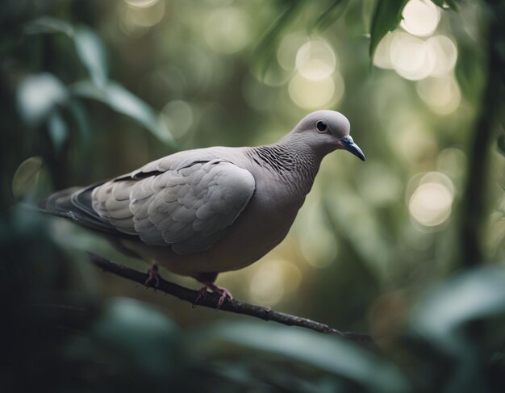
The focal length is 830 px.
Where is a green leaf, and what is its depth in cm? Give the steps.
Pixel: (124, 106)
Endpoints: (78, 81), (173, 139)
Size in pixels = sqrt((173 - 78)^2 + (139 - 81)^2) = 111 px
Real size: about 10.9 cm
Depth = focal length * real size / size in pixels = 830 * 10.9 / 111 = 81.5 cm
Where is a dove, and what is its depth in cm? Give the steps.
Pixel: (210, 202)
Endpoints: (50, 211), (362, 156)
Size in pixels = sqrt((362 - 50)^2 + (211 - 156)^2) = 317 px
Real size: about 27.7 cm
Depth = focal length * real size / size in pixels = 830 * 27.7 / 317 = 72.5 cm
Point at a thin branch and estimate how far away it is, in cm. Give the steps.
Pixel: (228, 303)
Endpoints: (93, 262), (371, 344)
Size in pixels = sqrt((371 - 93)^2 + (344 - 262)^2) = 290 px
Real size: about 24.4 cm
Depth = focal length * real size / size in pixels = 830 * 24.4 / 290 = 69.8 cm
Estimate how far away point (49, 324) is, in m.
0.596
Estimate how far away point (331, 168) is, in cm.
108.4
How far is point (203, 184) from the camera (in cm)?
73.7
